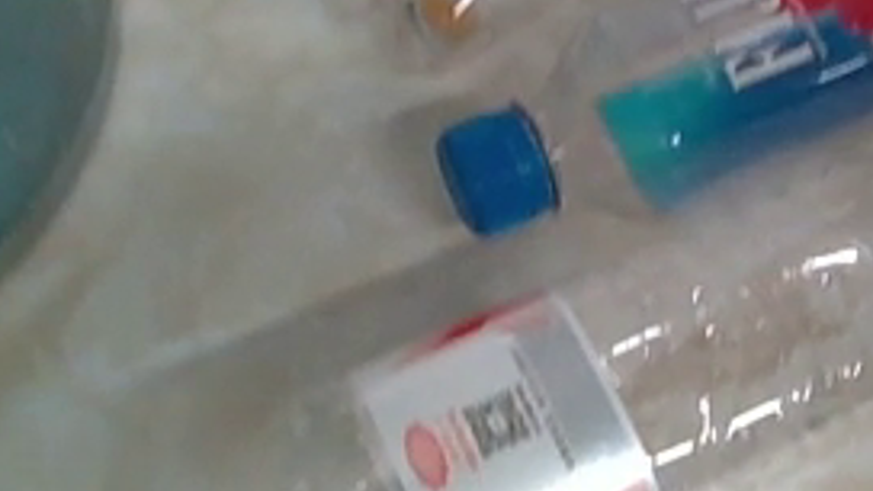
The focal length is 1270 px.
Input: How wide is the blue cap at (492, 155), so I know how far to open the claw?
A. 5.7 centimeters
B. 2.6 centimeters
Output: B
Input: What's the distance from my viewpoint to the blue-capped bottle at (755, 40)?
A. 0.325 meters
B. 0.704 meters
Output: A
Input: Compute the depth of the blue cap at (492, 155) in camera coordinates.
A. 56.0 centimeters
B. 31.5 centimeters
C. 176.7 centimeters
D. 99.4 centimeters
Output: B
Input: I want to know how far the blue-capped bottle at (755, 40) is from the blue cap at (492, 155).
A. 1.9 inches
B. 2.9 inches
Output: B
